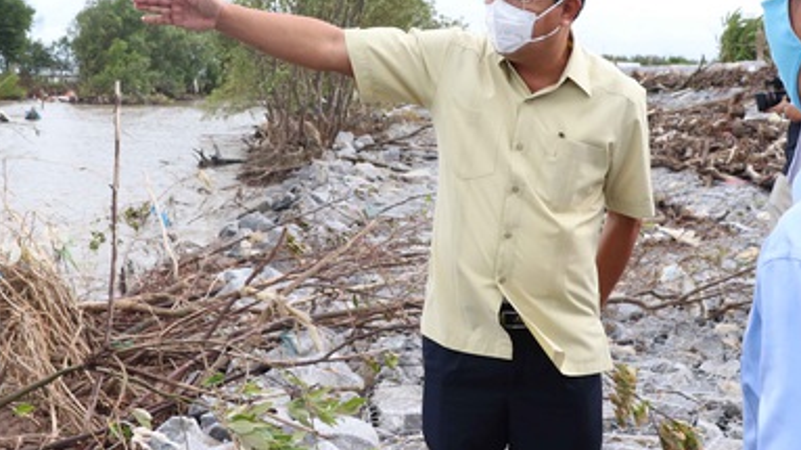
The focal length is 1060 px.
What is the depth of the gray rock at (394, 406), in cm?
423.8
